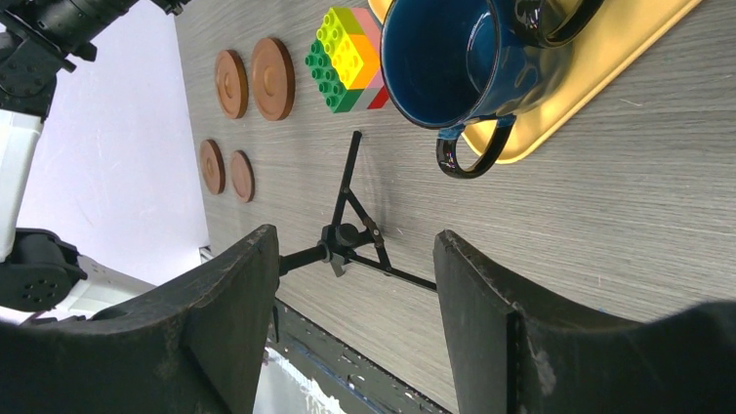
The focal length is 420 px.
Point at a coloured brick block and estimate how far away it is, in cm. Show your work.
Position in the image: (347, 61)
Edge pixels: (337, 7), (350, 110)
Size in pixels = √((350 - 337)² + (110 - 7)²) = 104 px
Real size ≈ 8.8 cm
Distance = focal length · real size / size in pixels = 420 · 8.8 / 104 = 35.5 cm
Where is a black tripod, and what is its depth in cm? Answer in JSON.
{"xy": [350, 228], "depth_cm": 40.0}
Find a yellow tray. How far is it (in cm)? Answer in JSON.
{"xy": [638, 43], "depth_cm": 22.9}
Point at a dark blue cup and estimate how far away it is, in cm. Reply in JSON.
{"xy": [453, 43], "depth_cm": 28.8}
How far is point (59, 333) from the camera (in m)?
0.043
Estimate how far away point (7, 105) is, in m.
0.404
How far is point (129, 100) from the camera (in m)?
0.893
